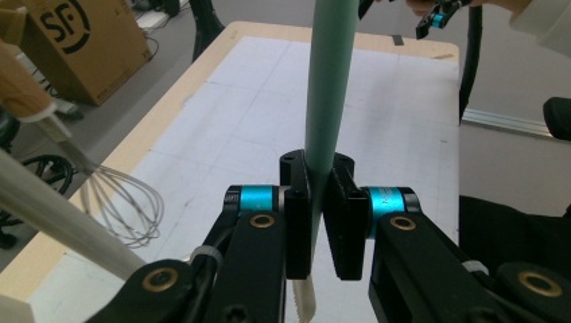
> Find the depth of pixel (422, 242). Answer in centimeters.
6
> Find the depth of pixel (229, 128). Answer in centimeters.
54
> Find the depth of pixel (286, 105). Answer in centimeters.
56
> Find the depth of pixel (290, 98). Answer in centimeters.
57
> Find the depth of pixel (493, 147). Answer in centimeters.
123
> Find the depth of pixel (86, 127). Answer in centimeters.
152
